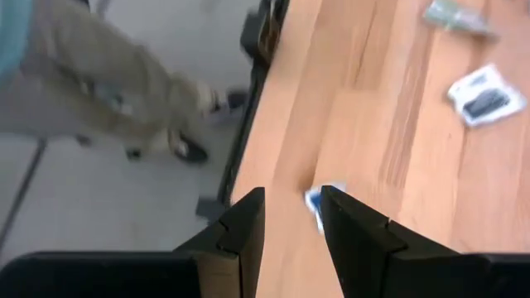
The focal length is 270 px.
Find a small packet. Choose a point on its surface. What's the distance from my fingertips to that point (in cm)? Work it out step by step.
Where the fingertips would meet: pixel (291, 196), depth ≈ 10.9 cm
Small packet: pixel (486, 99), depth ≈ 26.5 cm
Ahead = object depth - fingertip depth = 26.5 - 10.9 = 15.6 cm
Right of the fingertips ≈ 21.0 cm
Down from the fingertips ≈ -7.0 cm
Straight-line distance = sqrt(ahead^2 + right^2 + down^2) = sqrt(15.6^2 + 21.0^2 + (-7.0)^2) = 27.1 cm
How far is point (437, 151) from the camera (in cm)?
27.1
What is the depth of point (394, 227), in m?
0.069
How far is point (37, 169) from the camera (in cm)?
159.8
